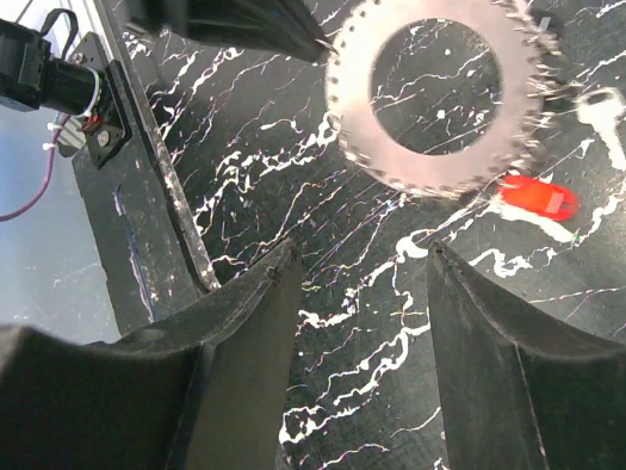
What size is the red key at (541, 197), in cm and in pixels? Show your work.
True size ≈ 4.7 cm
Endpoints: (504, 185), (577, 210)
Size in the image = sqrt((577 - 504)^2 + (210 - 185)^2) = 77 px
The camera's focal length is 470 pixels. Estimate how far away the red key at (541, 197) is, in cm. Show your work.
Depth = focal length * true size / size in the image = 470 * 4.7 / 77 = 28.7 cm
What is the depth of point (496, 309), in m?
0.089
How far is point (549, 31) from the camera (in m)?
0.316
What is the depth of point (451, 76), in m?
0.348
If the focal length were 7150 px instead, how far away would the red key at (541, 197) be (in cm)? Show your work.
Depth = focal length * true size / size in the image = 7150 * 4.7 / 77 = 436.4 cm
